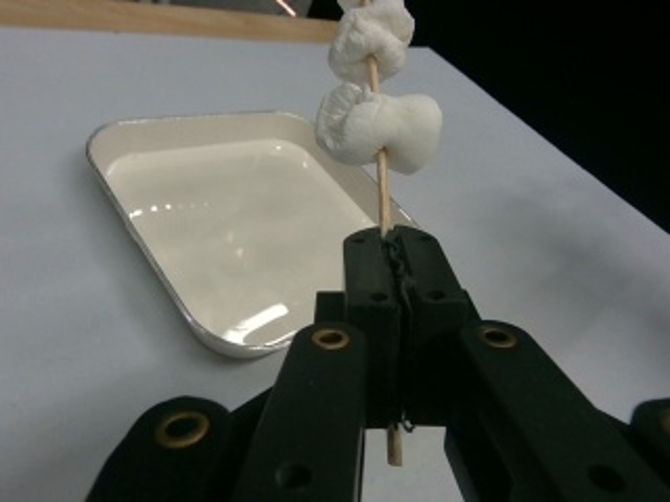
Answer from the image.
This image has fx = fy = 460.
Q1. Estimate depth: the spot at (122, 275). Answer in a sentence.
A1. The camera depth at the spot at (122, 275) is 7.8 inches.

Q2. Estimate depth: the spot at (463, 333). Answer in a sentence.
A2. The camera depth at the spot at (463, 333) is 2.9 inches.

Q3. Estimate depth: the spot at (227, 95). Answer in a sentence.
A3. The camera depth at the spot at (227, 95) is 13.0 inches.

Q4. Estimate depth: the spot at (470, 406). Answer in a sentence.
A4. The camera depth at the spot at (470, 406) is 2.7 inches.

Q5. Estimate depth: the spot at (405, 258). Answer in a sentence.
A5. The camera depth at the spot at (405, 258) is 3.5 inches.

